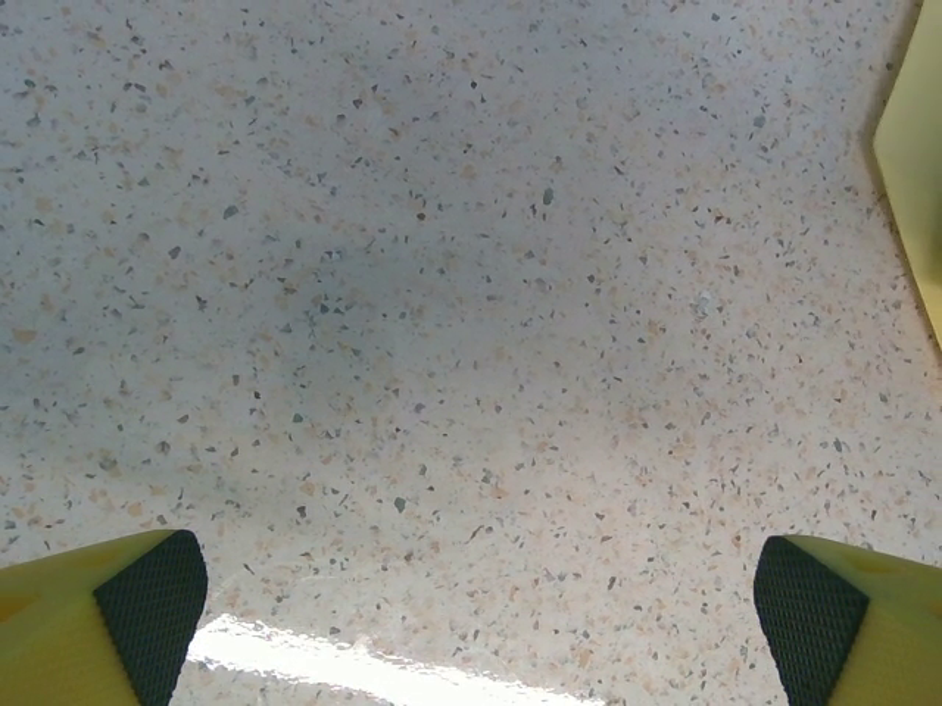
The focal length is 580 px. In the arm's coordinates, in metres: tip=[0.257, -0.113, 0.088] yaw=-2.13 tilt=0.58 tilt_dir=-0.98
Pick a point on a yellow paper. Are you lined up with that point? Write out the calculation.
Yellow paper: at (920, 162)
Spot straight below the gripper: (412, 480)
Offset right in the picture ~ 0.191 m
Offset up in the picture ~ 0.112 m
Picture right, in the arm's axes = (cos(yaw), sin(yaw)) = (cos(-2.13), sin(-2.13)) = (-0.531, -0.848)
Picture up, in the arm's axes = (-sin(yaw), cos(yaw)) = (0.848, -0.531)
Move = offset right * picture right + offset up * picture up = 0.191 * (-0.531, -0.848) + 0.112 * (0.848, -0.531) = (-0.006, -0.221) m
Target = tip + move = (0.257, -0.113) + (-0.006, -0.221) = (0.251, -0.334) m
Distance to move = sqrt((-0.006)**2 + (-0.221)**2) = 0.221 m
Lined up (within 0.02 m)? 0.221 >= 0.02, so no
